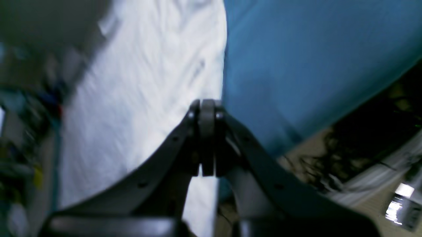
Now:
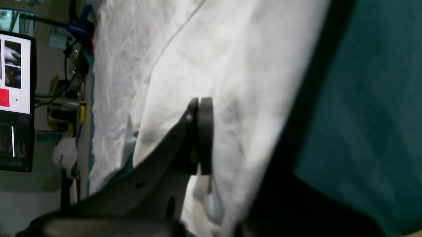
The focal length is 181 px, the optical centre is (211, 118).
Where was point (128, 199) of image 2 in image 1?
on the gripper
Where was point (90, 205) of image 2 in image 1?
on the gripper
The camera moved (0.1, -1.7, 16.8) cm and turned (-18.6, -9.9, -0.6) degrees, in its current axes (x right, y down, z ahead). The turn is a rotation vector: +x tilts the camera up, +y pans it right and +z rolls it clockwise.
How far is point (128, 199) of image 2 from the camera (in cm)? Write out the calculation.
Match in image 1: it moves with the camera, so can't triangulate
Estimated depth: about 5.0 cm
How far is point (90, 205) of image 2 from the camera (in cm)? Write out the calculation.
Match in image 1: it moves with the camera, so can't triangulate
Estimated depth: about 5.0 cm
